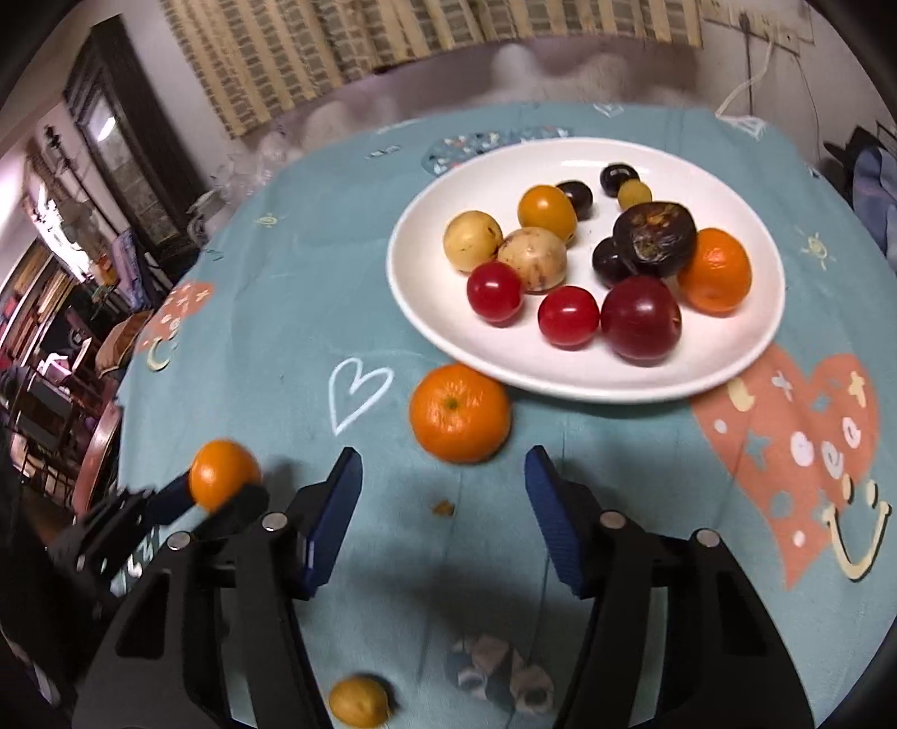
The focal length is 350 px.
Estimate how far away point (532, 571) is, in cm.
11.9
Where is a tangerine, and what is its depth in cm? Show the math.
Position in the image: (460, 412)
Opposite edges: (414, 390), (505, 442)
Size in the image = sqrt((505 - 414)**2 + (442 - 390)**2) = 105 px
True size ~ 4.5 cm
Depth = focal length * true size / size in the image = 350 * 4.5 / 105 = 15.0 cm
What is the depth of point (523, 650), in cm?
10.0
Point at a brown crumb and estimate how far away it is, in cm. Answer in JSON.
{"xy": [444, 507], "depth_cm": 14.6}
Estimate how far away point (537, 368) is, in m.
0.158
